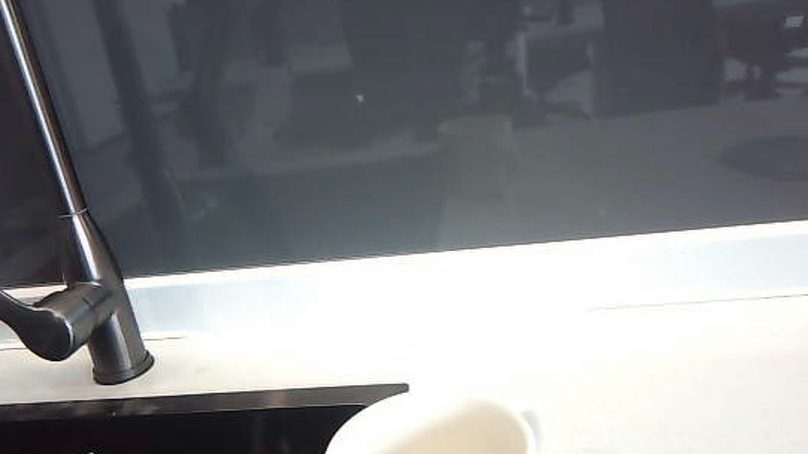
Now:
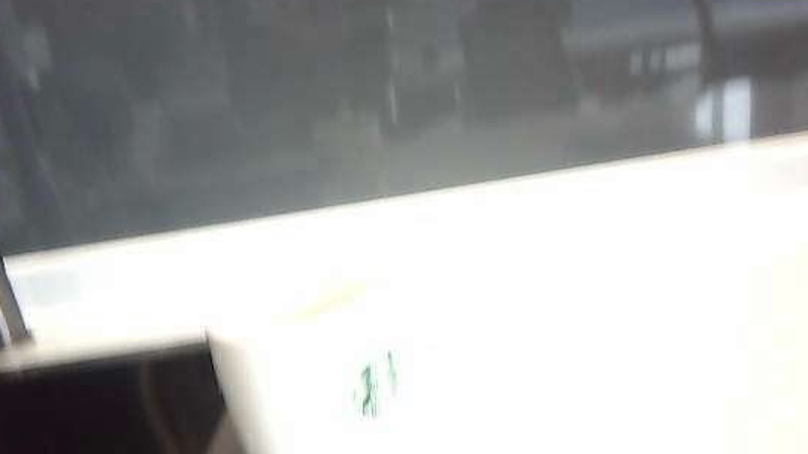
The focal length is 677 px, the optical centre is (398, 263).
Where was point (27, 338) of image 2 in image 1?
[147, 363]
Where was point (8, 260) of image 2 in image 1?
[128, 278]
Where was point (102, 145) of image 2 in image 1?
[225, 169]
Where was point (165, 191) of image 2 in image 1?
[285, 219]
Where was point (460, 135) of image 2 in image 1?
[612, 178]
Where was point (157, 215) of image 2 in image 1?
[277, 242]
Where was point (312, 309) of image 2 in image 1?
[443, 438]
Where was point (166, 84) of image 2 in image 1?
[293, 109]
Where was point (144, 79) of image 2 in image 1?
[271, 104]
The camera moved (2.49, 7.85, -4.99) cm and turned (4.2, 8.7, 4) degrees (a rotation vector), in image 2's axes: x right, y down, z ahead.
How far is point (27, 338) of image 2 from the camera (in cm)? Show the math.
Same point in image 1: (147, 363)
Lens distortion: small
Without the rotation = (147, 363) rotated by (-4.2, -8.7, -4) degrees = (27, 446)
Parallax in y = 446 - 338 = 108 px
Pixels from centre = 446 - 263 = 183 px
Depth = (focal length × move down - pixels from centre × move ahead) / parallax = (677 × 7.85 - 183 × (-4.99)) / 108 = (5314.45 - (-913.17)) / 108 = 6227.62 / 108 = 57.7 cm
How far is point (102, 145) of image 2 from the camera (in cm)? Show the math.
Same point in image 1: (225, 169)
Lens distortion: small
Without the rotation = (225, 169) rotated by (-4.2, -8.7, -4) degrees = (107, 232)
Parallax in y = 232 - 145 = 87 px
Pixels from centre = 232 - 263 = -31 px
Depth = (focal length × move down - pixels from centre × move ahead) / parallax = (677 × 7.85 - (-31) × (-4.99)) / 87 = (5314.45 - 154.69) / 87 = 5159.76 / 87 = 59.3 cm
